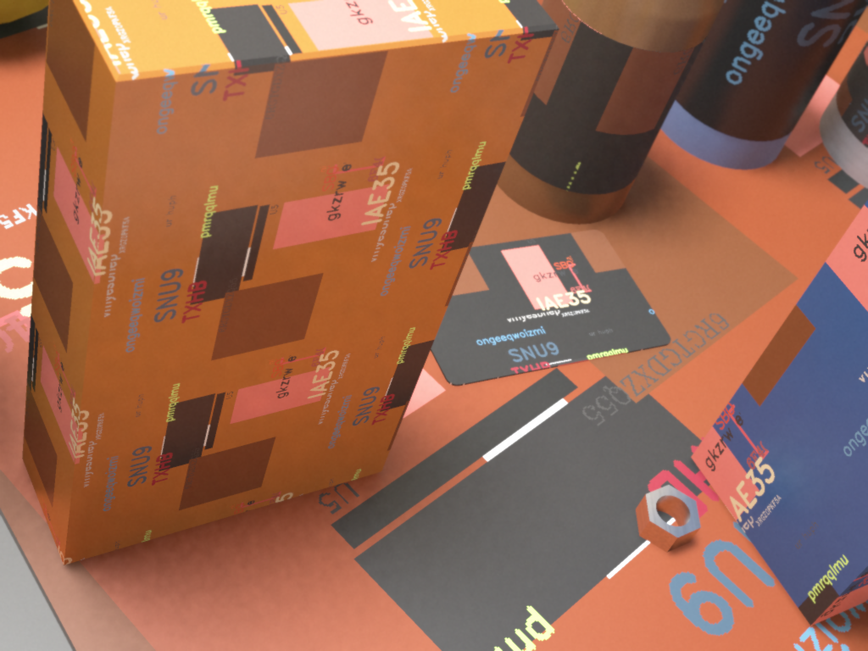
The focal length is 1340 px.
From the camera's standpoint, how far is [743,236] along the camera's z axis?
1.638 feet

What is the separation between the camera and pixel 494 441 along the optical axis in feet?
1.325

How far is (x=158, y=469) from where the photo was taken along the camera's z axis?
32.6cm

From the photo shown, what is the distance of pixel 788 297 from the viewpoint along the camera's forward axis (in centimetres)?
48.3

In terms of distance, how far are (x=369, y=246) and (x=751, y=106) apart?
0.829 feet

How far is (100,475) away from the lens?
1.037 ft

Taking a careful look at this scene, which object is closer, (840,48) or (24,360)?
(24,360)

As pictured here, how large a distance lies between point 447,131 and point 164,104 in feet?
0.219

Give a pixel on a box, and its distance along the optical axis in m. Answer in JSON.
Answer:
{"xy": [251, 242], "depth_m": 0.276}

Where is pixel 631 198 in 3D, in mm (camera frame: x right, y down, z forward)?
(73, -47, 497)

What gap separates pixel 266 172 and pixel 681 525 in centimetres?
19.6

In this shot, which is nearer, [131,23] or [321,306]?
[131,23]

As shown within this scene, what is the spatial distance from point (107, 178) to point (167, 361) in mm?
62

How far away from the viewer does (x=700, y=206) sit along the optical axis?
504 mm

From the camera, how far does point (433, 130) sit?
276 millimetres

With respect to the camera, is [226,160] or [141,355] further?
[141,355]

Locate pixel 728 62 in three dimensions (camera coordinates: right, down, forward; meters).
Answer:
(0.109, -0.097, 0.494)

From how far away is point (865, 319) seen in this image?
34.7 cm
